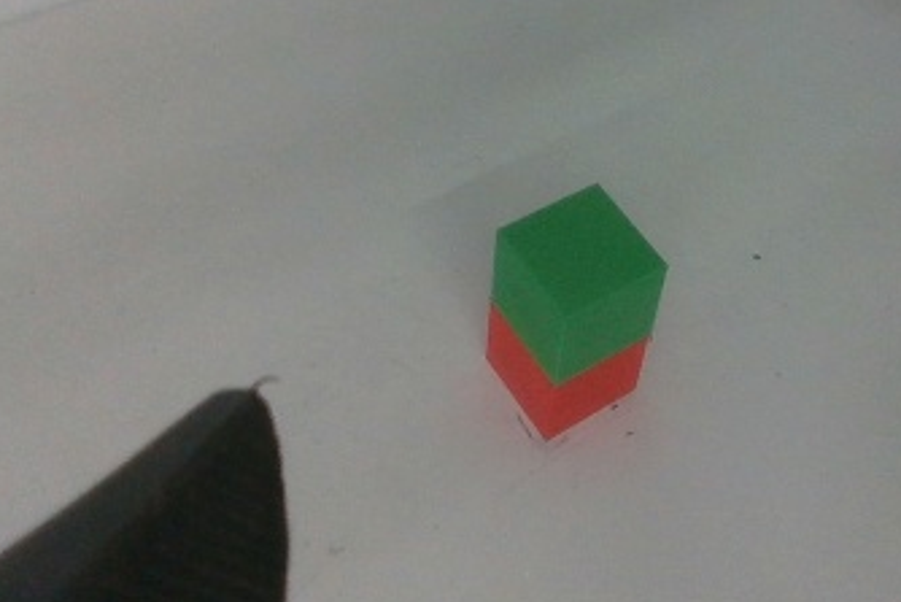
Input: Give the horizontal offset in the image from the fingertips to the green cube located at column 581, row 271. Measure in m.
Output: My estimate is 0.017 meters left.
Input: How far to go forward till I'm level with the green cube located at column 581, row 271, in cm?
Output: 32.3 centimeters from the fingertips.
